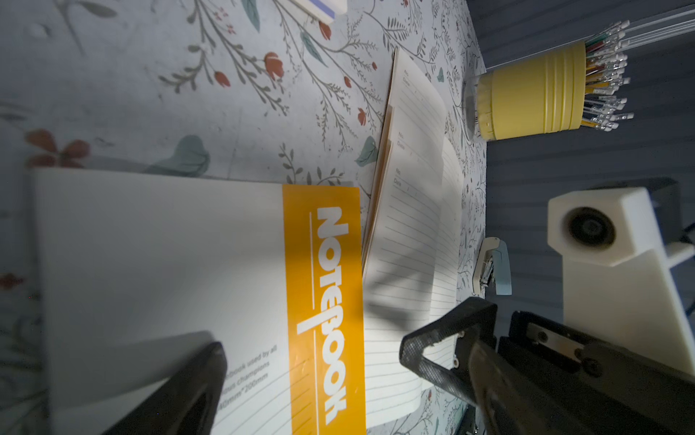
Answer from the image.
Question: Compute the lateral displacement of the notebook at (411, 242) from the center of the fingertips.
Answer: 0.06 m to the right

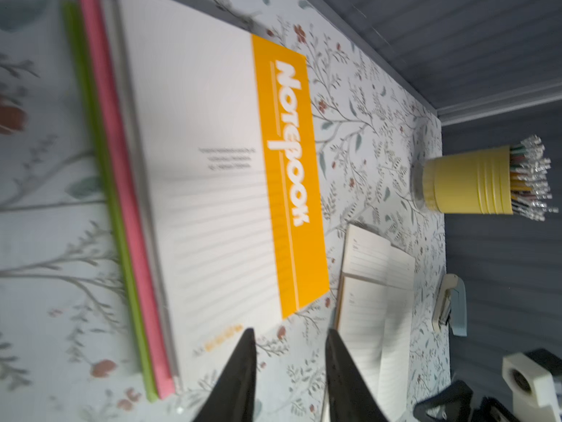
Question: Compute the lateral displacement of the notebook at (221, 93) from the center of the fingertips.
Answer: 0.04 m to the left

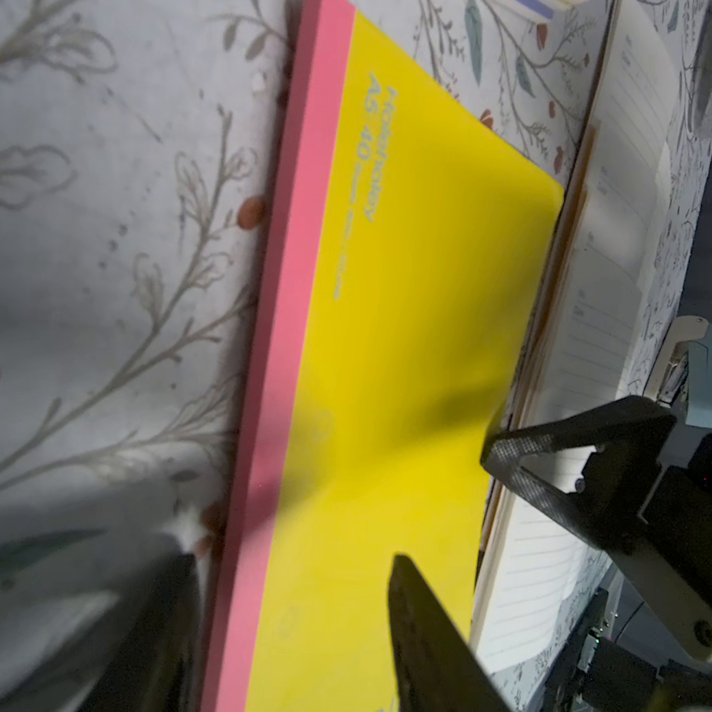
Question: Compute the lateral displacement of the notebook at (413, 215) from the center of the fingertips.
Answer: 0.03 m to the right

